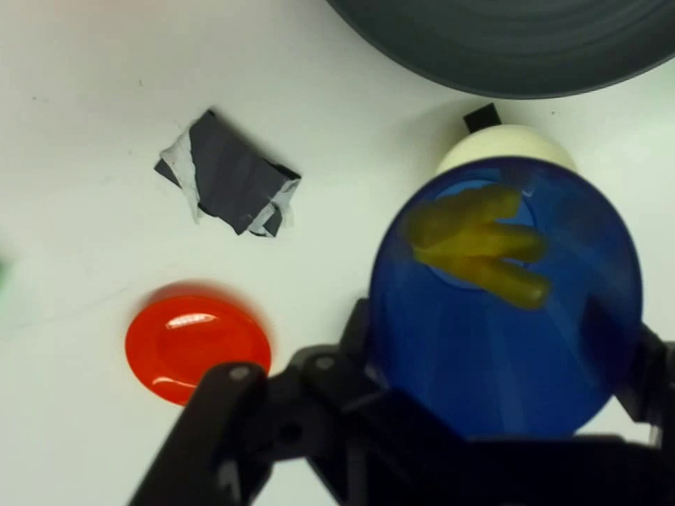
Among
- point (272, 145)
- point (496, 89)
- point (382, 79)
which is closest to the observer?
point (496, 89)

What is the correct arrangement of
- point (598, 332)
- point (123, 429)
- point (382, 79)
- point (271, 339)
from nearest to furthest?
point (598, 332) → point (382, 79) → point (271, 339) → point (123, 429)

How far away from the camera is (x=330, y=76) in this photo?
28.1cm

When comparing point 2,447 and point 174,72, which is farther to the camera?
point 2,447

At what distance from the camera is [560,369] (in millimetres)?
150

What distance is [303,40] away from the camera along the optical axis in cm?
27.5

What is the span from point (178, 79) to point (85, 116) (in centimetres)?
5.9

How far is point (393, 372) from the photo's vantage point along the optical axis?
151mm

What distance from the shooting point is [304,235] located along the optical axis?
325 mm

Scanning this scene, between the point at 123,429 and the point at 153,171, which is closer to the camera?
the point at 153,171

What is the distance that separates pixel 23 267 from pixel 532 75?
329 mm

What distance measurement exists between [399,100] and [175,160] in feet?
0.434

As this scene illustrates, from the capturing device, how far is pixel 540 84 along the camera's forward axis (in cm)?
24.7

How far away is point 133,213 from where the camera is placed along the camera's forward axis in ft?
1.073

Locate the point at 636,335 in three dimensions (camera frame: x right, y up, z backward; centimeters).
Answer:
(7.7, -2.1, -12.7)

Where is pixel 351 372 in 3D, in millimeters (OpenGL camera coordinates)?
(3, -27, -114)

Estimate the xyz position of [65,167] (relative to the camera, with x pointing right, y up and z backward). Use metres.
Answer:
(-0.158, 0.050, -0.318)

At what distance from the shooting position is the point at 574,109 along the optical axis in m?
0.277

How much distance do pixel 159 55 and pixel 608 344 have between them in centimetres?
26.0

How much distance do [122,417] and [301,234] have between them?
0.209 meters

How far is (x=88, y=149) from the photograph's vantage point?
0.311m

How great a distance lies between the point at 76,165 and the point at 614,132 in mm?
311

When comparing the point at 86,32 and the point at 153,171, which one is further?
the point at 153,171
